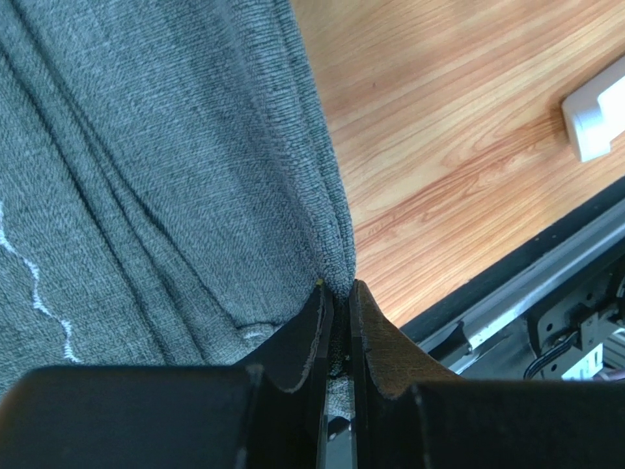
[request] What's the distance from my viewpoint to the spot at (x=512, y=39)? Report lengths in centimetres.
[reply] 20 centimetres
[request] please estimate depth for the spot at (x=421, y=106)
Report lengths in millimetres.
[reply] 194 millimetres
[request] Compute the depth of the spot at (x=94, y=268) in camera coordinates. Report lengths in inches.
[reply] 6 inches
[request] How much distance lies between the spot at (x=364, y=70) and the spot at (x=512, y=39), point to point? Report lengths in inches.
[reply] 3 inches
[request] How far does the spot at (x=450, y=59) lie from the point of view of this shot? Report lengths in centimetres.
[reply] 19 centimetres
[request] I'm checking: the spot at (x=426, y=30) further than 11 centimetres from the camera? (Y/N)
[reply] Y
